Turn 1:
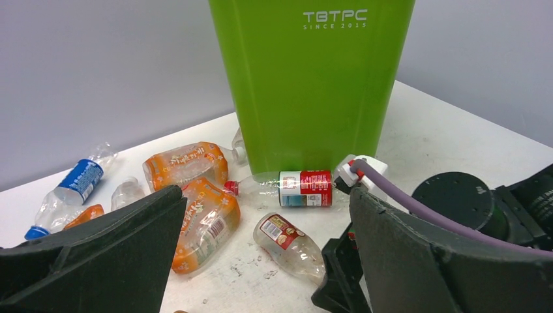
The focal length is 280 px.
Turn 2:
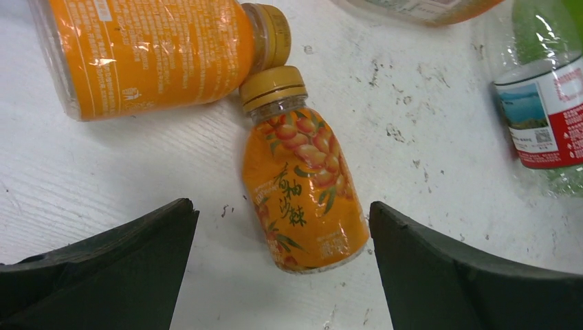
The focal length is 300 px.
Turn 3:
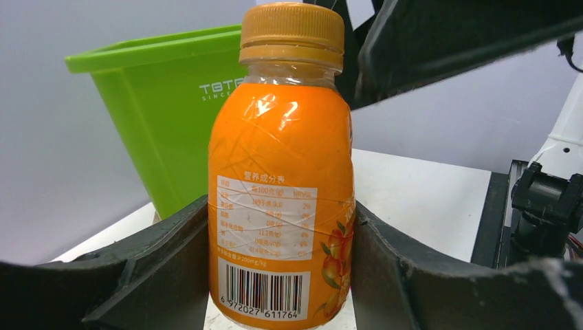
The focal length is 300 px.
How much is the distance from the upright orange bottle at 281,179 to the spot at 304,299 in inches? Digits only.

2

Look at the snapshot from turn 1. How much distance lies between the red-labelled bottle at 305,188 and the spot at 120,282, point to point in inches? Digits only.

16

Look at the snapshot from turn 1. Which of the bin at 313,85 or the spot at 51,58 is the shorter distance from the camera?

bin at 313,85

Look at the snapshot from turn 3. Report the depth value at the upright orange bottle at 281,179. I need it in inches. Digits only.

4

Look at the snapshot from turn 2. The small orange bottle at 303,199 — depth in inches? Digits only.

6

